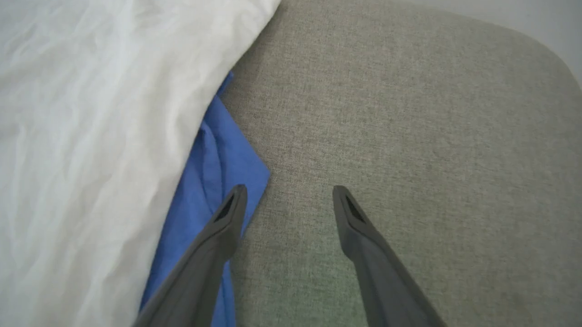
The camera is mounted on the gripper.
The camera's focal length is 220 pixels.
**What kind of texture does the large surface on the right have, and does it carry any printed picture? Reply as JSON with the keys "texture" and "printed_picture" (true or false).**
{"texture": "finely speckled fabric", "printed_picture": false}

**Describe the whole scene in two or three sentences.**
A grey-brown fabric surface with a rounded corner fills most of the view. On the left, a white cloth lies partly over a piece of blue fabric. Two dark gripper fingers reach in from the bottom edge.

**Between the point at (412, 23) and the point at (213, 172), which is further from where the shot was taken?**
The point at (412, 23).

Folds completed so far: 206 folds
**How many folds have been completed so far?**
206 folds

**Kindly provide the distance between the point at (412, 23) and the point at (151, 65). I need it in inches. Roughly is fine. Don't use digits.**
Eight inches.

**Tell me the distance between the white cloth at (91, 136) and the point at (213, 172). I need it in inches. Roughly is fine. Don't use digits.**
Three inches.

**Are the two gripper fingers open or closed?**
Open, with a gap between them

